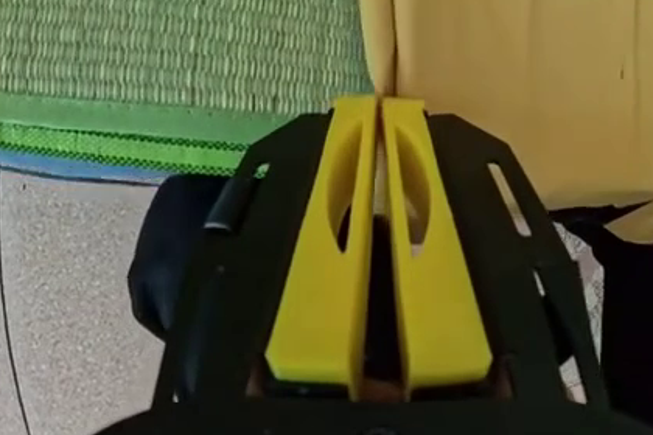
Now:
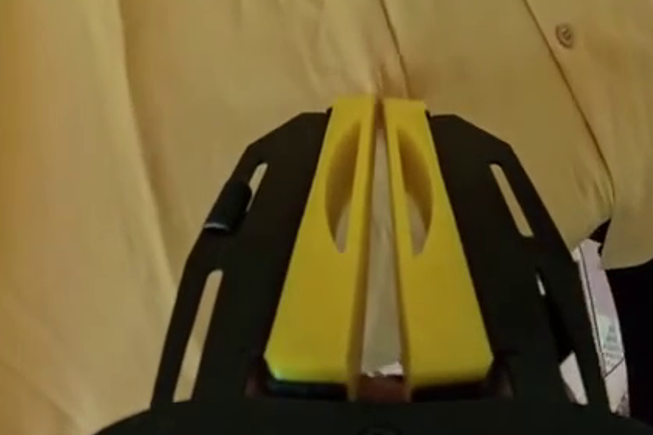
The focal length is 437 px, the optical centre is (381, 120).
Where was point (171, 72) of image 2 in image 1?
out of view
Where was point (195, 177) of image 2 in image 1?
[540, 40]
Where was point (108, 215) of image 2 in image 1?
[498, 33]
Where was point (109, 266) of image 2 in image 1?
[488, 61]
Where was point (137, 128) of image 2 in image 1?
out of view
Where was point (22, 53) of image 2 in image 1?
out of view
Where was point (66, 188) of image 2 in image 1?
[482, 4]
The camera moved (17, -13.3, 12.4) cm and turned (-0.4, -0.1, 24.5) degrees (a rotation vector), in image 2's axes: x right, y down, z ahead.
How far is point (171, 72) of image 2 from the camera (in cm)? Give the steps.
Match in image 1: out of view, so can't triangulate
Depth ≈ 19.4 cm
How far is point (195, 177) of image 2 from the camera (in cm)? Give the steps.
Match in image 1: (540, 40)
Lens distortion: too large to triangulate
Depth ≈ 19.0 cm
